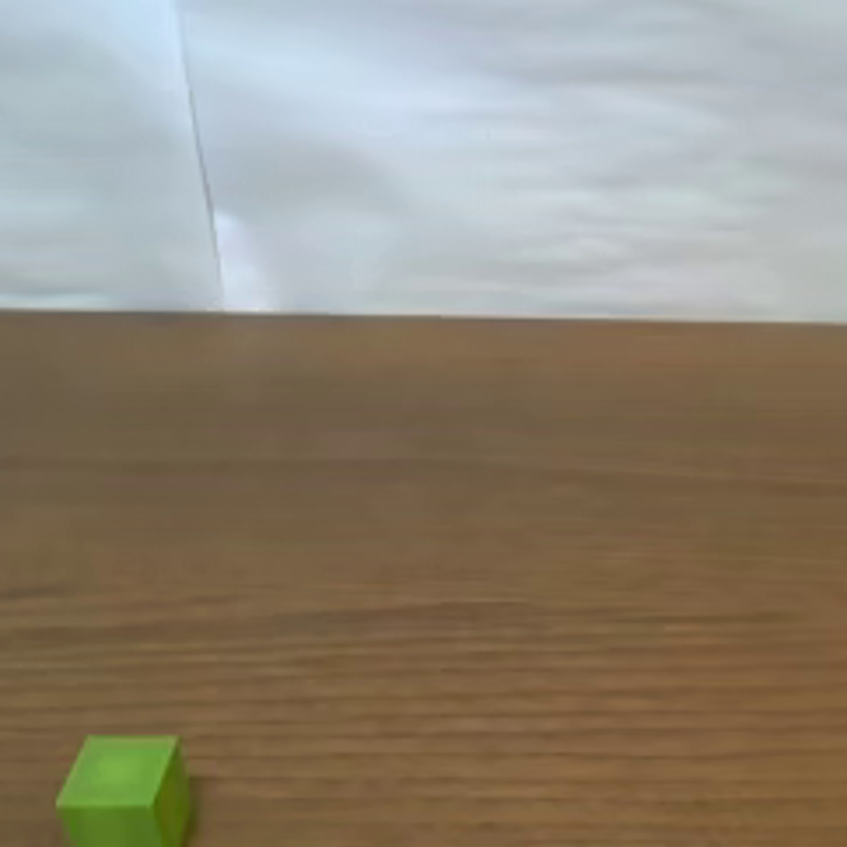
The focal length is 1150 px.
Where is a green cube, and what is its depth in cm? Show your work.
Location: (120, 803)
Edge pixels: (57, 803), (190, 803)
Span in pixels = 190 - 57 = 133 px
Actual span ≈ 3.5 cm
Depth = focal length * actual span / span in pixels = 1150 * 3.5 / 133 = 30.3 cm
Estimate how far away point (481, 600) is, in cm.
42.3
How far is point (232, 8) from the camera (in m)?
0.56
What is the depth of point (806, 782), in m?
0.34
